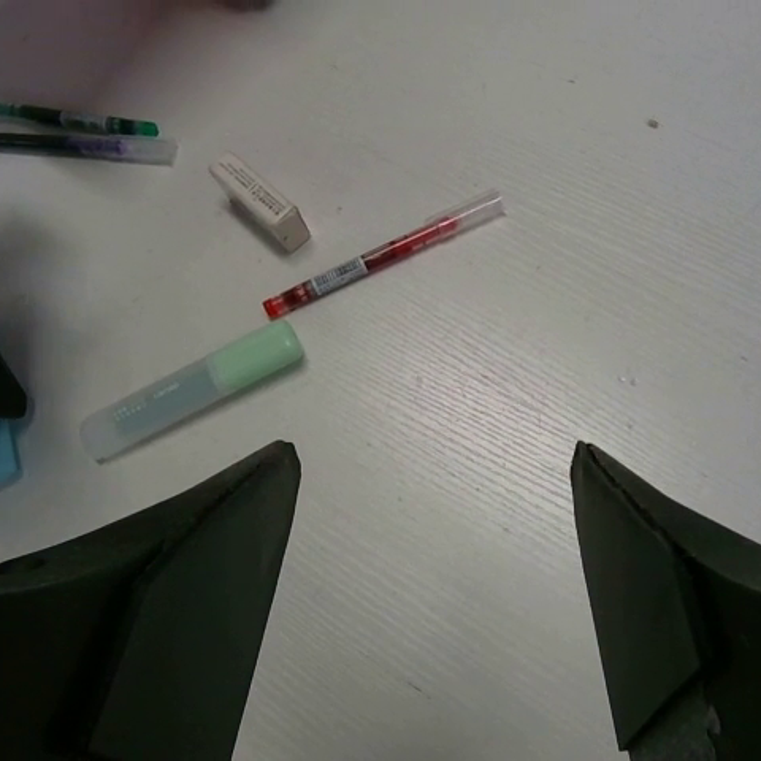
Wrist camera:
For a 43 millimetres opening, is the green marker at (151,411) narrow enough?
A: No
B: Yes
B
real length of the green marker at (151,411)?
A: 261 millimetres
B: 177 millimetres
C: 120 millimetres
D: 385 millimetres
C
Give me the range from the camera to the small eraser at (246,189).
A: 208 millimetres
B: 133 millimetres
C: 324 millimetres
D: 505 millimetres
C
